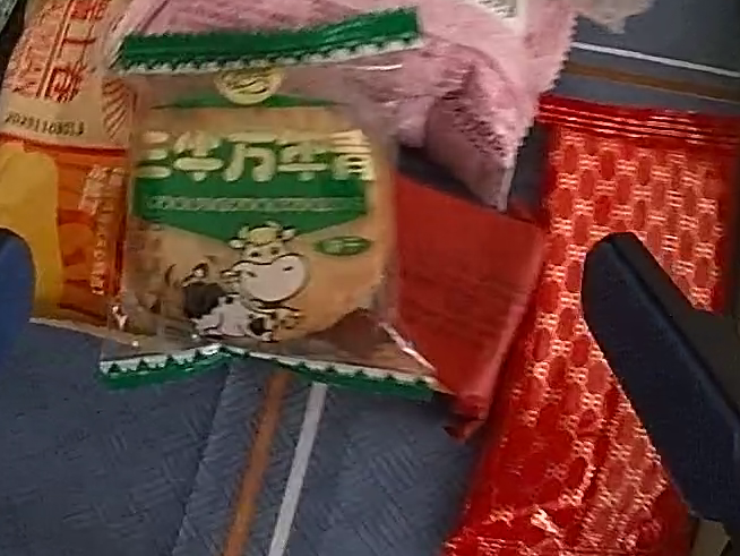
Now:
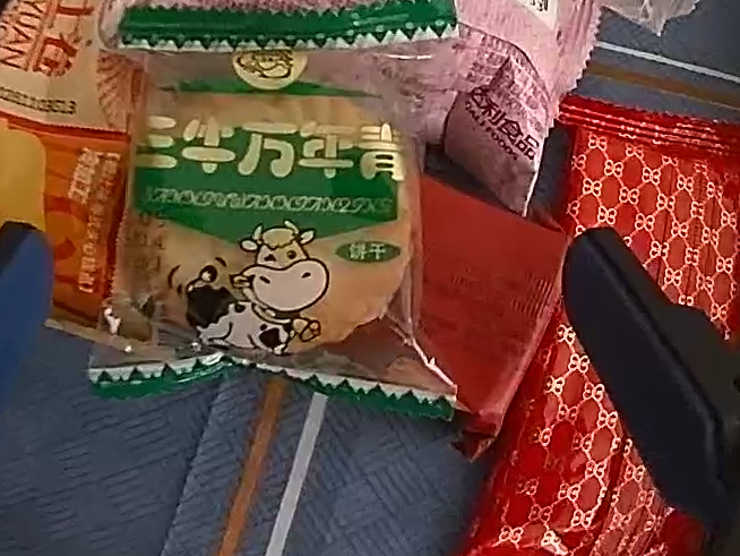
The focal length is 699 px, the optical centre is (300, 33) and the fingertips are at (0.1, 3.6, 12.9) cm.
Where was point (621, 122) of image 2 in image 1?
[597, 118]
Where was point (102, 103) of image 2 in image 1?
[107, 124]
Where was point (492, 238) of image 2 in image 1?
[468, 231]
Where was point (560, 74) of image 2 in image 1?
[535, 75]
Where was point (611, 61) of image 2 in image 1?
[587, 60]
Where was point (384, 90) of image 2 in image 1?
[356, 99]
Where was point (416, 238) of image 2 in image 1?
[391, 233]
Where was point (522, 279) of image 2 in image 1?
[498, 269]
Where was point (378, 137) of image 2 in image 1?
[349, 142]
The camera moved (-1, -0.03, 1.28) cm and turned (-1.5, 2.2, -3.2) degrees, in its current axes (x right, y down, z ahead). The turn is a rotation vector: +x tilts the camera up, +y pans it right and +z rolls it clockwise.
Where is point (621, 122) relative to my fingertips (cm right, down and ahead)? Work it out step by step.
Match in image 1: (597, 118)
Lens distortion: too large to triangulate
Depth ~ 15.2 cm
Right of the camera ~ 7.6 cm
Down from the camera ~ 2.1 cm
Offset = (right, down, depth) - fingertips = (7.6, 2.1, 15.2) - (0.1, 3.6, 12.9) = (7.5, -1.5, 2.3) cm
Between the fingers? no
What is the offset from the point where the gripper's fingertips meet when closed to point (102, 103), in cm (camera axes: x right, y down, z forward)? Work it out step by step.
Match in image 1: (107, 124)
Lens distortion: small
Corrected for the turn = (107, 124) rotated by (1.5, -2.2, 3.2) degrees = (74, 95)
Disparity in x = 74 - 102 = -28 px
Pixels from centre = 74 - 300 = -226 px
Depth = (focal length * move right - pixels from centre * move ahead) / disparity = (699 * (-1) - (-226) * 1.28) / (-28) = (-699 - (-289.28)) / (-28) = -409.72 / (-28) = 14.6 cm
Right of the camera ~ -4.3 cm
Down from the camera ~ 1.5 cm
Offset = (right, down, depth) - fingertips = (-4.3, 1.5, 14.6) - (0.1, 3.6, 12.9) = (-4.4, -2.1, 1.7) cm
Between the fingers? no
